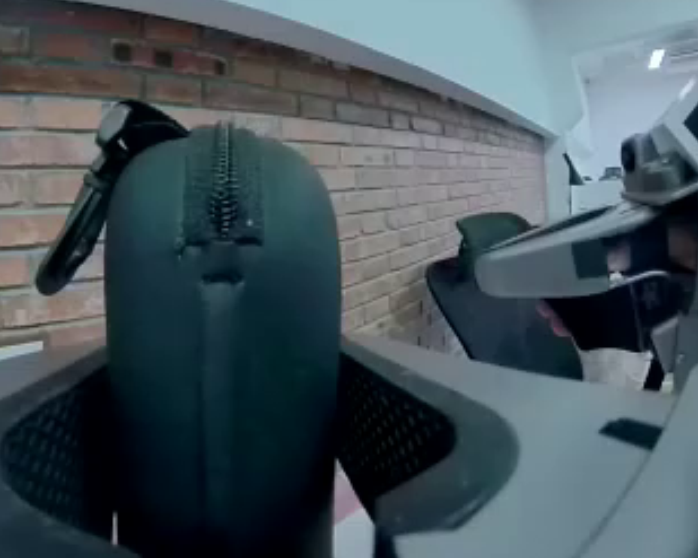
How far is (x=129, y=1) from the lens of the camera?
0.311m

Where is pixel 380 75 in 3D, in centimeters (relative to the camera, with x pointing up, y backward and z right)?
(57.4, -90.9, 12.5)

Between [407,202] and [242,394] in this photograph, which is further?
[407,202]

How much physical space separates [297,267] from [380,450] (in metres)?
0.056

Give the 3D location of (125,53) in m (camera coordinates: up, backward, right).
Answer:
(0.354, -0.380, -0.342)

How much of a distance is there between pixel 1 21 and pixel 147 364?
0.580 metres

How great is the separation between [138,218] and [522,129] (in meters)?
2.622

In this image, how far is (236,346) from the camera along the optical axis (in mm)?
80

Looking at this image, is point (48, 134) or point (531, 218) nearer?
point (48, 134)

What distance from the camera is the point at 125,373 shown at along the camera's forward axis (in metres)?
0.079

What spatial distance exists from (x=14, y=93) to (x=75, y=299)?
12.98 inches

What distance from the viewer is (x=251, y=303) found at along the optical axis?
3.16 inches

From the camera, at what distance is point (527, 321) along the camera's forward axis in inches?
42.70

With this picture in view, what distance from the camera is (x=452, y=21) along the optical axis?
0.980m

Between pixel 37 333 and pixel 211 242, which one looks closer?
pixel 211 242

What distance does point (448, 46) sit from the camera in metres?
0.945

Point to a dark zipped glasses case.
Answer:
[224,380]

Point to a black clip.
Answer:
(98, 195)

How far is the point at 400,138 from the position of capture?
3.321 feet
